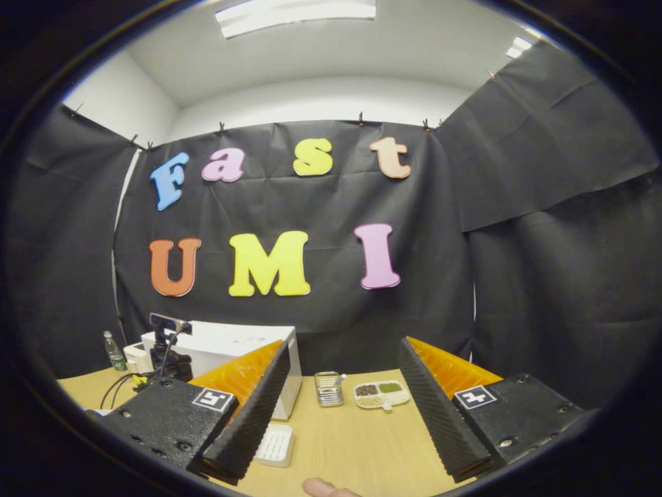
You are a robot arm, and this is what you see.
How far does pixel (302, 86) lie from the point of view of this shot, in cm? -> 154.8cm
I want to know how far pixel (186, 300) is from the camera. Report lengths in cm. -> 83.4cm
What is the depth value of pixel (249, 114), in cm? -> 146.9cm
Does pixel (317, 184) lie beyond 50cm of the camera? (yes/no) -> yes
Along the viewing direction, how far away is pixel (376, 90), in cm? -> 157.9cm
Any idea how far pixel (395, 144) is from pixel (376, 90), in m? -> 1.151m
